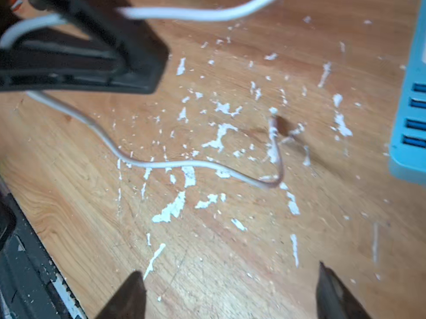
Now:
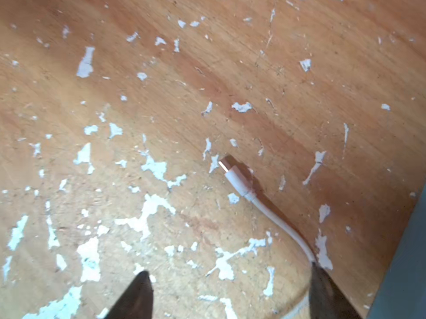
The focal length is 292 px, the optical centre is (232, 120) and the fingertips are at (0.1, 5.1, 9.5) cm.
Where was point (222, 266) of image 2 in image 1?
[272, 154]
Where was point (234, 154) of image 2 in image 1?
[270, 84]
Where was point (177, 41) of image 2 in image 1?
[229, 37]
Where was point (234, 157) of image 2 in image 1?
[270, 86]
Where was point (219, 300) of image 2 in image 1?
[273, 177]
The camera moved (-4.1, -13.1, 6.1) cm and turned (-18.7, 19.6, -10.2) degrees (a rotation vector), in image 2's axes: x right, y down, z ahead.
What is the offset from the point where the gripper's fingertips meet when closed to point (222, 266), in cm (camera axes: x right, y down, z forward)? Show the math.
Same point in image 1: (272, 154)
Lens distortion: small
Without the rotation = (272, 154) rotated by (18.7, -19.6, 10.2) degrees = (172, 55)
Disparity in y = 55 - 266 = -211 px
Pixels from centre = 55 - 120 = -65 px
Depth = (focal length * move down - pixels from centre * move ahead) / disparity = (292 * (-13.1) - (-65) * 6.1) / (-211) = (-3825.2 - (-396.5)) / (-211) = -3428.7 / (-211) = 16.2 cm
Right of the camera ≈ -0.5 cm
Down from the camera ≈ 7.7 cm
Offset = (right, down, depth) - fingertips = (-0.5, 7.7, 16.2) - (0.1, 5.1, 9.5) = (-0.6, 2.6, 6.7) cm
Would the fingertips close on that exact spot? no
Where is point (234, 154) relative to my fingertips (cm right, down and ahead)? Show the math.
Same point in image 1: (270, 84)
Lens distortion: small
Without the rotation = (270, 84) rotated by (18.7, -19.6, 10.2) degrees = (183, -23)
Disparity in y = -23 - 154 = -177 px
Pixels from centre = -23 - 120 = -143 px
Depth = (focal length * move down - pixels from centre * move ahead) / disparity = (292 * (-13.1) - (-143) * 6.1) / (-177) = (-3825.2 - (-872.3)) / (-177) = -2952.9 / (-177) = 16.7 cm
Right of the camera ≈ 0.2 cm
Down from the camera ≈ 1.8 cm
Offset = (right, down, depth) - fingertips = (0.2, 1.8, 16.7) - (0.1, 5.1, 9.5) = (0.1, -3.3, 7.2) cm
Would the fingertips close on that exact spot? no
